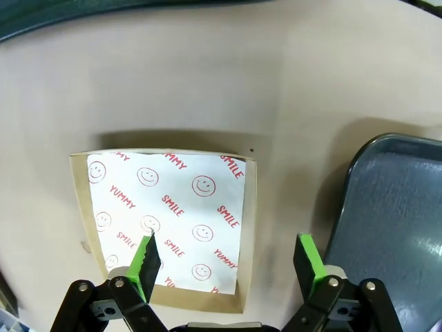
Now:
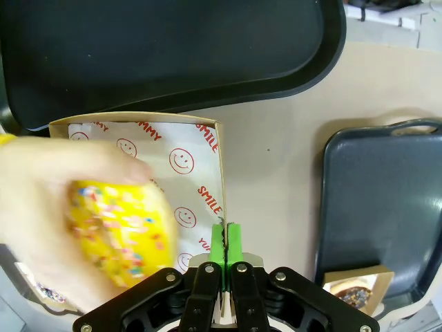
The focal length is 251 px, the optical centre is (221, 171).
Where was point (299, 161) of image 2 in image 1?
[302, 177]
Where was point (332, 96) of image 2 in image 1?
[373, 77]
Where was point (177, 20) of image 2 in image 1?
out of view
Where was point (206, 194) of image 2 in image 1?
moved
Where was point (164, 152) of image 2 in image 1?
moved
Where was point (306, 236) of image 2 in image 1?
[291, 291]
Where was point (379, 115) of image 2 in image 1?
[434, 126]
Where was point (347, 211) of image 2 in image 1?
[359, 266]
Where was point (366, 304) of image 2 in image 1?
out of view
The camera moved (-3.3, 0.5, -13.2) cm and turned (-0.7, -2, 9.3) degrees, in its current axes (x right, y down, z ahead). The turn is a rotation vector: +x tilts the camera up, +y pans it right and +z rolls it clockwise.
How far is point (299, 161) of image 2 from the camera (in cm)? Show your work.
In image 1: (302, 177)
Lens distortion: small
Corrected for the turn = (302, 177) rotated by (0.7, 2, -9.3) degrees = (311, 160)
Parallax in x = 311 - 299 = 12 px
Pixels from centre = 311 - 221 = 90 px
Depth = (focal length · move right - pixels from centre · move ahead) / parallax = (251 · (-3.3) - 90 · (-13.2)) / 12 = (-828.3 - (-1188)) / 12 = 359.7 / 12 = 30.0 cm
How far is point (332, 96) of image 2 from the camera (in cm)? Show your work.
In image 1: (373, 77)
Lens distortion: too large to triangulate
Depth by eye ≈ 27.4 cm
